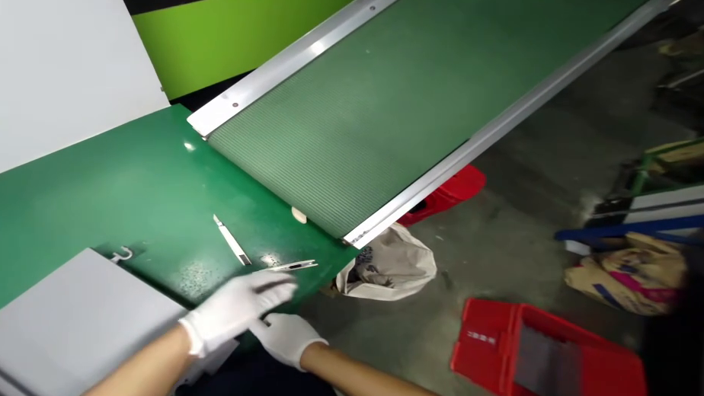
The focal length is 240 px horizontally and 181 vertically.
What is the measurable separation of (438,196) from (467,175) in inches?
7.66

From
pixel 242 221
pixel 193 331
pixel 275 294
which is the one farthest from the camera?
pixel 242 221

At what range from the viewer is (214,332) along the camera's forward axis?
0.227 metres

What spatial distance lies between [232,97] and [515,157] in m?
2.379

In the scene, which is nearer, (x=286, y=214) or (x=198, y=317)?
(x=198, y=317)

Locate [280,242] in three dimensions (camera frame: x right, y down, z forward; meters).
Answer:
(-0.162, 0.136, 0.537)

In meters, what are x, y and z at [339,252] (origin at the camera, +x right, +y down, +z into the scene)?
(-0.031, 0.169, 0.577)

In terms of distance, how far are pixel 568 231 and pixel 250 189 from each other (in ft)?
8.660

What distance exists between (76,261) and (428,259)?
37.53 inches

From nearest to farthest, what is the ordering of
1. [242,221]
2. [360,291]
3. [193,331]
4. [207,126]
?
[193,331]
[207,126]
[242,221]
[360,291]

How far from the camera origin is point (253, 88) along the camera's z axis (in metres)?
0.472

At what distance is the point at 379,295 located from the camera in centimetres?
76.3

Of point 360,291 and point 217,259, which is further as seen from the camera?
point 360,291

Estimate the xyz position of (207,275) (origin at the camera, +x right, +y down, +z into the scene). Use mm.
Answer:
(-292, 213, 443)

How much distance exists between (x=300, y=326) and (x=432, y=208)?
1105 millimetres

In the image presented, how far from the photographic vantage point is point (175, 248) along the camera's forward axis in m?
0.441

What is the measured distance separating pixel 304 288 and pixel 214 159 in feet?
1.518

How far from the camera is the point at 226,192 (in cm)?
53.7

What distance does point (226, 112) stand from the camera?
465mm

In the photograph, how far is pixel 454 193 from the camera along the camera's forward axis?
49.40 inches

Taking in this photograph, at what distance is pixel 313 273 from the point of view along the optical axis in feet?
1.765

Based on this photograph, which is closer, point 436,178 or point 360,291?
point 436,178

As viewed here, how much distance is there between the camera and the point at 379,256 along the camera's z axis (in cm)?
117.0
